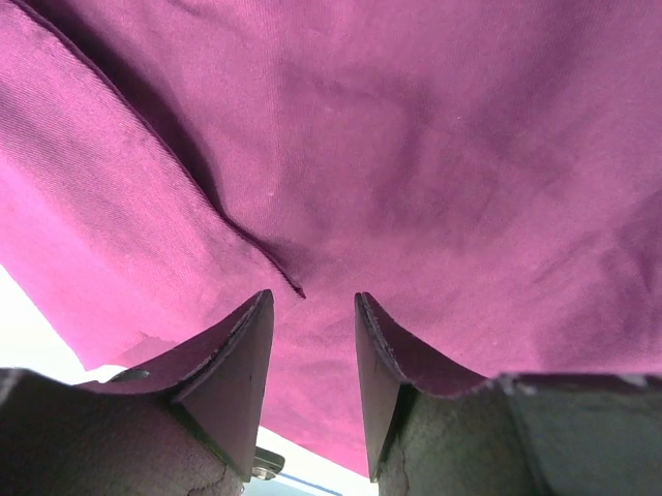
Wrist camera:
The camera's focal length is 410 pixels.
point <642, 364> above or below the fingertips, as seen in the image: below
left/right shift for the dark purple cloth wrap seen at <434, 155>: 38 mm to the right
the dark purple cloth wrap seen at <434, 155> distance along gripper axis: 23 mm
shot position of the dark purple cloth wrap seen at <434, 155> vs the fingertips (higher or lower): higher
